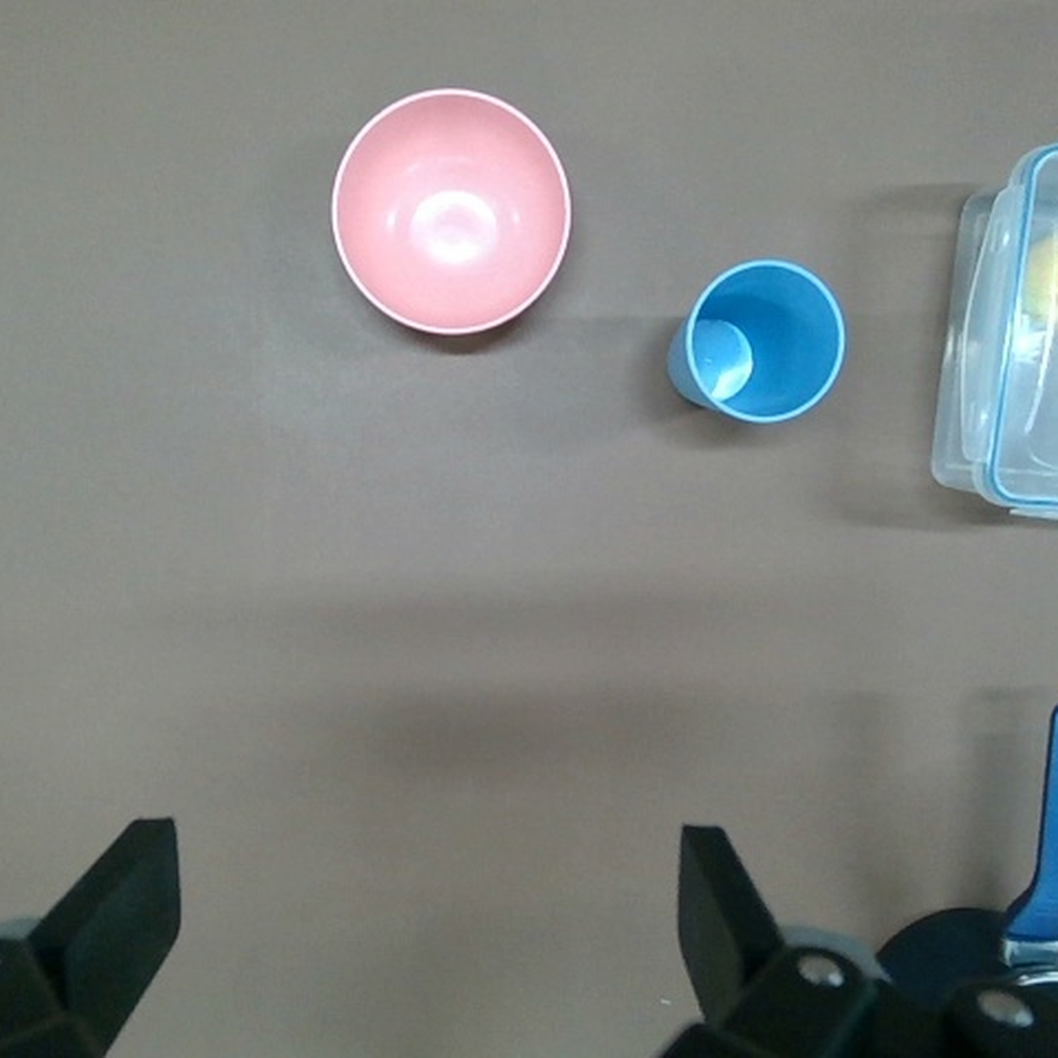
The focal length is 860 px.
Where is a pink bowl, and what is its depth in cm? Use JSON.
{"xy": [450, 203], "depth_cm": 52.0}
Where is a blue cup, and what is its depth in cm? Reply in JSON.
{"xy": [759, 347], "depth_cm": 52.9}
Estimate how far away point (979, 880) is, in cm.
58.5
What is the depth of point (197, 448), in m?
0.545
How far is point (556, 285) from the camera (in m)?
0.540
